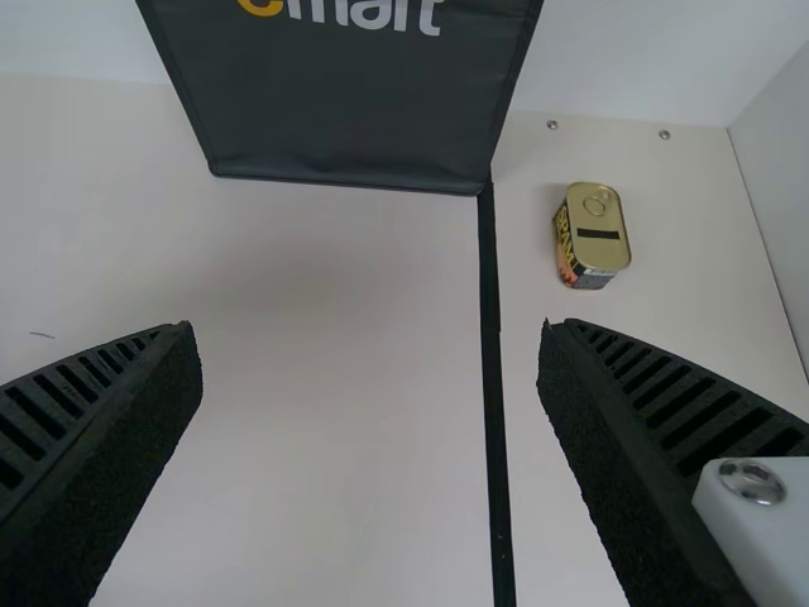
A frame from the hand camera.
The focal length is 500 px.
Compute the real length of the small tin at pixel column 594, row 252. I need it in cm. Just the number.
10.6
With the gripper opened to 4 centimeters, will the small tin at pixel column 594, row 252 fit between the fingers? Return a boolean.
False
